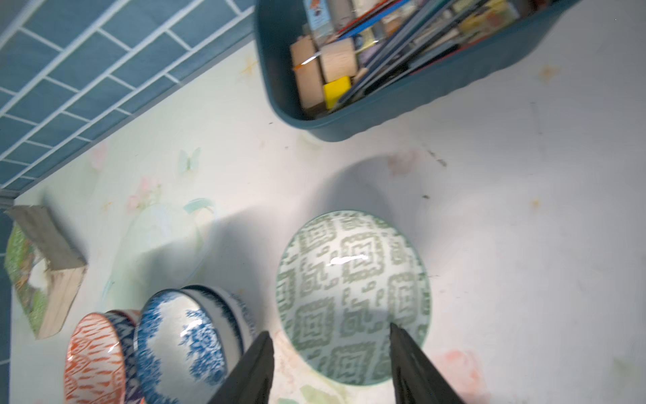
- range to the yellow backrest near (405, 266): not in frame
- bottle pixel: not in frame
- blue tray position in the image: (384, 111)
